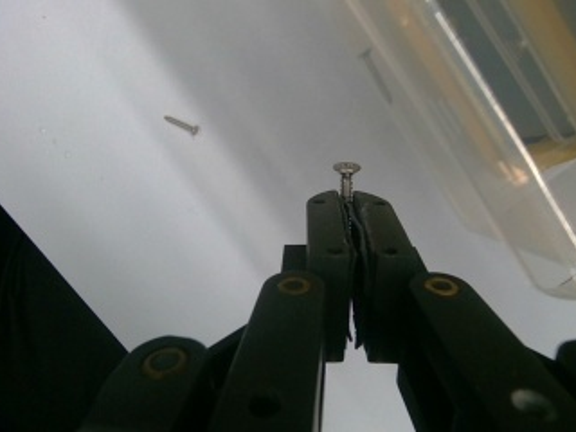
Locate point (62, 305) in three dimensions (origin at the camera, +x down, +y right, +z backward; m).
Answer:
(0.078, -0.197, -0.355)

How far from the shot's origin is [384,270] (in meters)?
0.080

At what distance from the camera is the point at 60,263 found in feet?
0.949

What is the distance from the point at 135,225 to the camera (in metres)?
0.288

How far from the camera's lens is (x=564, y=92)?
0.169 meters

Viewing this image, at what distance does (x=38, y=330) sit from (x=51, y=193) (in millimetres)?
149

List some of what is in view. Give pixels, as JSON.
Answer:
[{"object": "clear drawer", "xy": [510, 135]}, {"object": "small screw", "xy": [346, 179]}]

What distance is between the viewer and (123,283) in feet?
0.956

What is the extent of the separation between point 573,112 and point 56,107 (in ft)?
1.019

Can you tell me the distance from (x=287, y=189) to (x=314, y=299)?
22.0 cm

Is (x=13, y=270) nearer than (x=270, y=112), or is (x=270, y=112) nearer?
(x=270, y=112)

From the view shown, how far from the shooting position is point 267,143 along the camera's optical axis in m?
0.284

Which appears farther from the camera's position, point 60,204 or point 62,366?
point 62,366

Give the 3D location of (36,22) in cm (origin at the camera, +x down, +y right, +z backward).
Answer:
(-13.0, -16.9, -27.3)

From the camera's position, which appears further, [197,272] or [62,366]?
[62,366]

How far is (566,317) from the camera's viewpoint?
0.983 feet

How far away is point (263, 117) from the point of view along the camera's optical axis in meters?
0.283

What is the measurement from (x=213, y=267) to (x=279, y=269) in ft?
0.160
